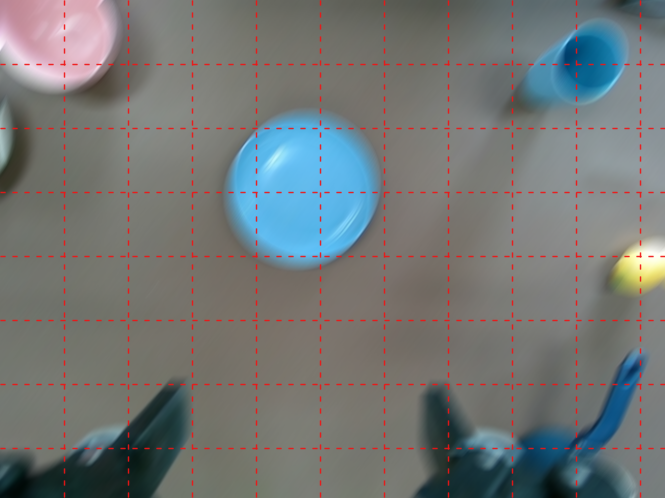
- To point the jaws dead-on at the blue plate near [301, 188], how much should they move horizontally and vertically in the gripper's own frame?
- 32 mm to the left; 100 mm up
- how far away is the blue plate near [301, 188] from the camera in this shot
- 566 mm
